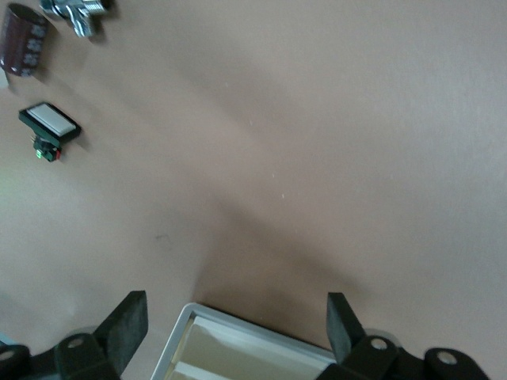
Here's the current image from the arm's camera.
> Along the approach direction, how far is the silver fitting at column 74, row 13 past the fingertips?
Estimated 126 millimeters.
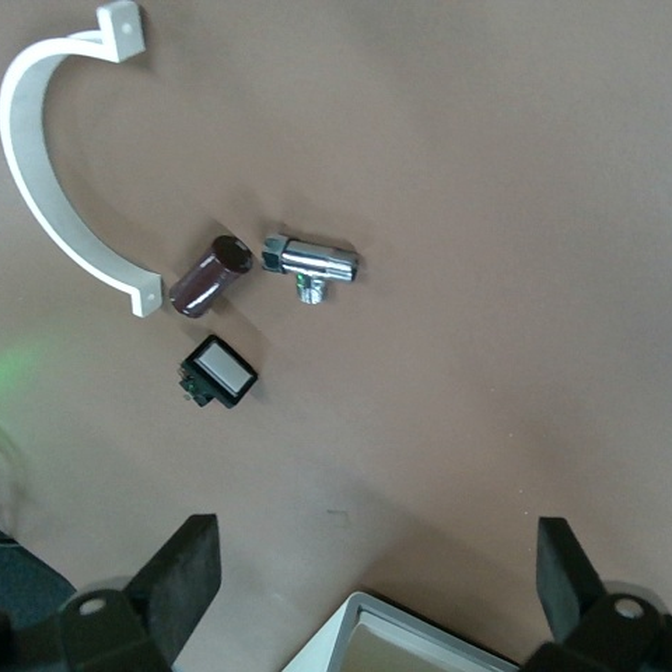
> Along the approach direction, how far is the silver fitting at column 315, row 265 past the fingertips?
Estimated 180 millimeters.
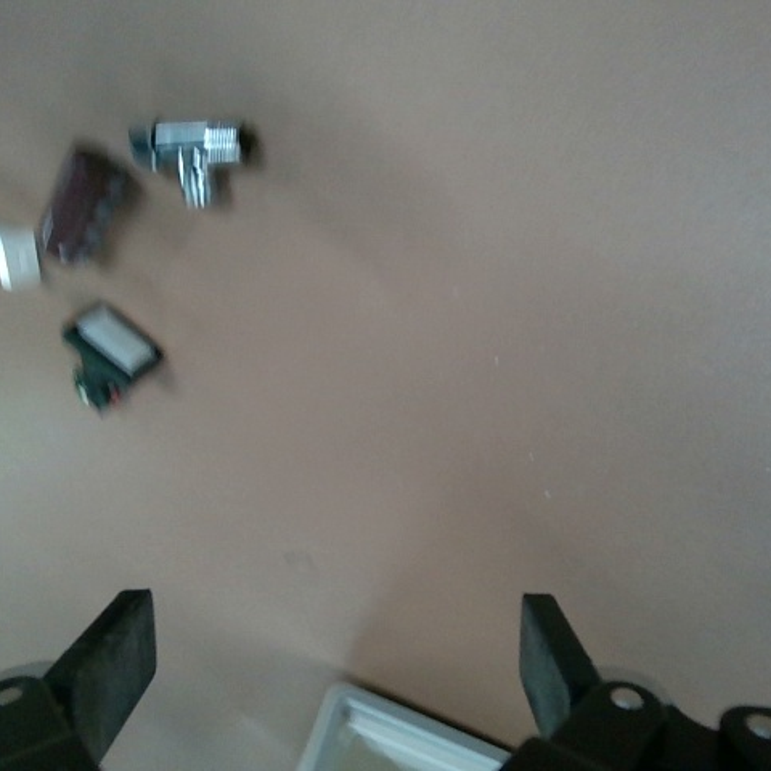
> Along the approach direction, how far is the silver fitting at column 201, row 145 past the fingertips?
Estimated 150 millimeters.
